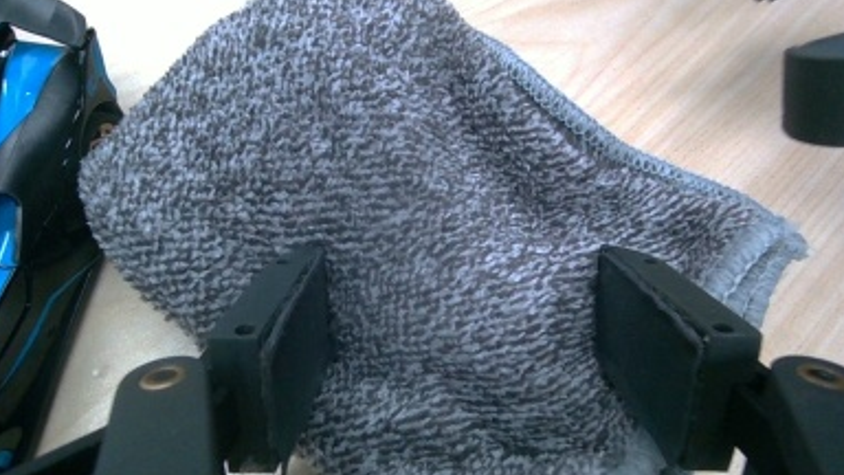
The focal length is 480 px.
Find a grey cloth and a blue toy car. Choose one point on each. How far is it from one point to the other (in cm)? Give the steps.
Grey cloth: at (346, 126), depth ≈ 9.2 cm
Blue toy car: at (36, 111), depth ≈ 10.1 cm
Difference in the image plane ≈ 6.8 cm
Depth difference = 10.1 − 9.2 = 0.9 cm
Total distance = √(difference in the image plane² + depth difference²) = √(6.8² + 0.9²) = 6.9 cm
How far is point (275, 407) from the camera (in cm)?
6.4
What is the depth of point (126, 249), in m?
0.084
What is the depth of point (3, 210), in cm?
9.4
